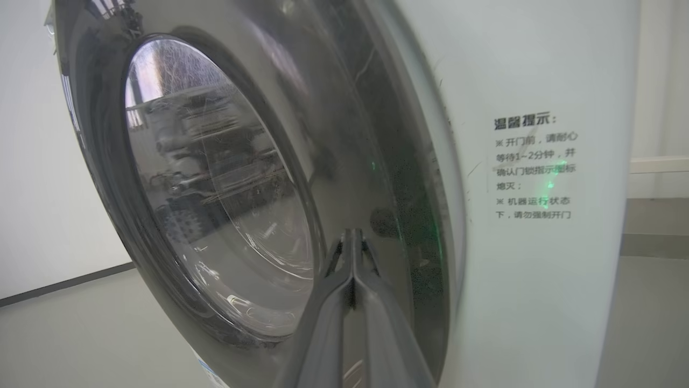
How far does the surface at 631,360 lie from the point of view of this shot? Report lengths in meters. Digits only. 0.454
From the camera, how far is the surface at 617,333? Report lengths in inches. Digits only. 19.8
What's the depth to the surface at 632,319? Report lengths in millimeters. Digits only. 526
